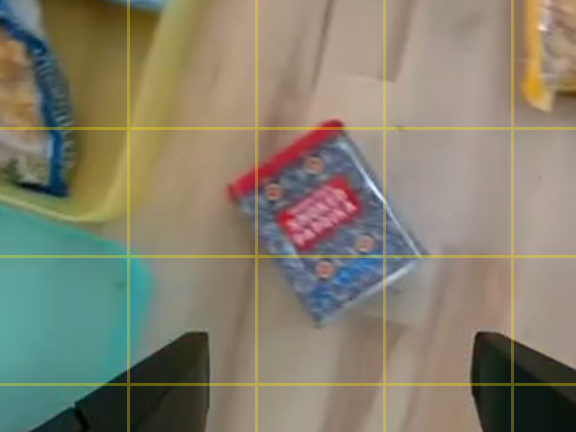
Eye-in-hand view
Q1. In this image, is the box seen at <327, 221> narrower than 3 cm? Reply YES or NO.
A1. NO

